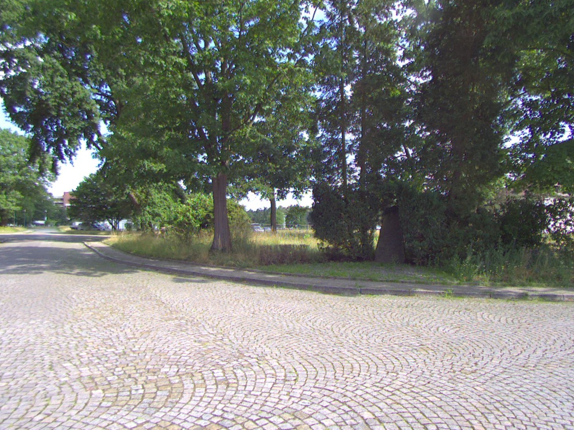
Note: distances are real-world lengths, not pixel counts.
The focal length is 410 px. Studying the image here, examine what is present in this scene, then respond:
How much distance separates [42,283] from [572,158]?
15.2 meters

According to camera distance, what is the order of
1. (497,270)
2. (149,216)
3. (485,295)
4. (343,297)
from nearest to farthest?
(343,297) → (485,295) → (497,270) → (149,216)

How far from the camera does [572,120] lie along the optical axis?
56.2 feet

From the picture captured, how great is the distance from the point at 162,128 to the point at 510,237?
1312cm

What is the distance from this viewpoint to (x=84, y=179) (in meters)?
73.8

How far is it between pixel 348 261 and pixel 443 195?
4.99 metres

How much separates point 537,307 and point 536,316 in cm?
118

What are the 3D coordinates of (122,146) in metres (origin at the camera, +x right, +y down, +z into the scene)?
(-5.92, -2.38, 14.44)

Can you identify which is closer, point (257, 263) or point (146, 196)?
point (257, 263)

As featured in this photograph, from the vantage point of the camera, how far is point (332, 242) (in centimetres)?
1679

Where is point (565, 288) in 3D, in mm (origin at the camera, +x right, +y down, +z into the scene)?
(7070, 1810, 10775)

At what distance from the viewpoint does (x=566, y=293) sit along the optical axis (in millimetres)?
10643

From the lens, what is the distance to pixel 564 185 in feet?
41.6

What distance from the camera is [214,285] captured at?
9940mm

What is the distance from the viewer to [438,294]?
991 cm

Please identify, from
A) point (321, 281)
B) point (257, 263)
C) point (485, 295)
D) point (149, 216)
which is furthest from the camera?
point (149, 216)

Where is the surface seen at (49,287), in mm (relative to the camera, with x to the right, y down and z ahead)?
(-5343, 1564, 8858)

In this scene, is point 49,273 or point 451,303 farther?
point 49,273

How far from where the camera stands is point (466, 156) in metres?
17.6

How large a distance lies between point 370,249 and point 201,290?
1234 centimetres

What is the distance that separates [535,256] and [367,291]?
6.88 m

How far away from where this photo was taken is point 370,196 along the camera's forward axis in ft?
56.1
